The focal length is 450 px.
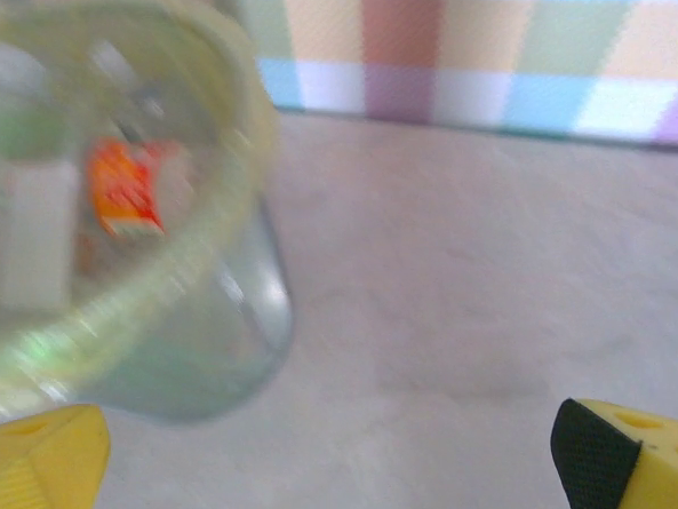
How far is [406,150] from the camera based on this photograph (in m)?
0.579

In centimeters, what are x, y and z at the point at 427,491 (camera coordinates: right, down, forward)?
(7.6, 20.4, 38.6)

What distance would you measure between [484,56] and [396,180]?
168 mm

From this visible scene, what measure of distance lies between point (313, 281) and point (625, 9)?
40.7cm

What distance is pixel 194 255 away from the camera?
21.3 cm

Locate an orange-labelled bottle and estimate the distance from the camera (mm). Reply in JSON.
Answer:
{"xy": [128, 187], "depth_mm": 257}

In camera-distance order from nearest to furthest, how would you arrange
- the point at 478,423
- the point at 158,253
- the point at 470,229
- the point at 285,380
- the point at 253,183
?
the point at 158,253 → the point at 253,183 → the point at 478,423 → the point at 285,380 → the point at 470,229

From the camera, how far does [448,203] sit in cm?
53.3

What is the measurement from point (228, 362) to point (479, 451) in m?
0.235

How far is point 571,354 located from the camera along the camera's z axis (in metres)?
0.435

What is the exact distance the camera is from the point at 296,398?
433mm

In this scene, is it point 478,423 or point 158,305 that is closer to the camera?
point 158,305

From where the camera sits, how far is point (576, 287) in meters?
0.468

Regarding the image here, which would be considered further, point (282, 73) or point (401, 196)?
point (282, 73)

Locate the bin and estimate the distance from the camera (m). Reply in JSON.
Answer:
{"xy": [204, 336], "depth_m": 0.318}

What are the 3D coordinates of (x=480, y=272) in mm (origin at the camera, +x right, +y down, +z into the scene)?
(151, 20, 485)

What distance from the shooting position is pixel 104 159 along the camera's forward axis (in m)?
0.264

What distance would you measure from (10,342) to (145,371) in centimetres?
12.4

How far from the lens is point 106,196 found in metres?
0.258
